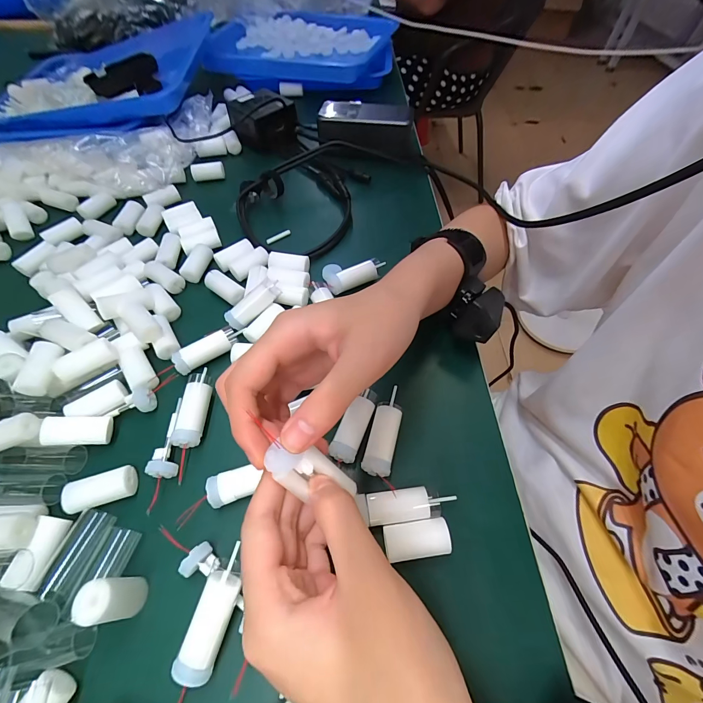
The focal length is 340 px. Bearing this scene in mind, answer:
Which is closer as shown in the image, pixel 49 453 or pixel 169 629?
pixel 169 629

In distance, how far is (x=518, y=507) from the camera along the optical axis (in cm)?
23.9

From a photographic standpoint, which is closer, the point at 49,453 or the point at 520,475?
the point at 49,453

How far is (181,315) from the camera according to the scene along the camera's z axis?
1.090 feet

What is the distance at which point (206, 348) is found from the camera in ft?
0.977

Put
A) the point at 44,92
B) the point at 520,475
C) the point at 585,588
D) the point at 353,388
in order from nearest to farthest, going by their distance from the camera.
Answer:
the point at 353,388, the point at 585,588, the point at 520,475, the point at 44,92

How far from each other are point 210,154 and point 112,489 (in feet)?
1.552

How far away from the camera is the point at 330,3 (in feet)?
2.322

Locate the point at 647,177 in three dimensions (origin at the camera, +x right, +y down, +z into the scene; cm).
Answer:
(18.7, -11.0, 21.4)

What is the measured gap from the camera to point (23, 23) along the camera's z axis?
73.6 cm

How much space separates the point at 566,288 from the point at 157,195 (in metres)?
0.472

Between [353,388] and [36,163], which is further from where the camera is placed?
[36,163]

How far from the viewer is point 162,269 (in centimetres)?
35.3

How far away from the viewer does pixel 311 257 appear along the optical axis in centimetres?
37.0

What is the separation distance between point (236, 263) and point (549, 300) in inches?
12.50

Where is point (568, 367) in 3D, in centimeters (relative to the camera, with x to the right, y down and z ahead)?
(19.6, 1.5, 30.6)

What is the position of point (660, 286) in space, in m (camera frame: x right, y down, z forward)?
(0.203, -0.043, 0.223)

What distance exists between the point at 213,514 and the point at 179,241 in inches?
11.35

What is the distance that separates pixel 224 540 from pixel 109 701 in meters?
0.092

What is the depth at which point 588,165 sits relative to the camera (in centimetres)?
25.3

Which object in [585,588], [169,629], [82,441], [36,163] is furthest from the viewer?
[36,163]

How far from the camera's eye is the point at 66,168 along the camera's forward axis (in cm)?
44.6

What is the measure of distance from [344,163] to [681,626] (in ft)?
1.850
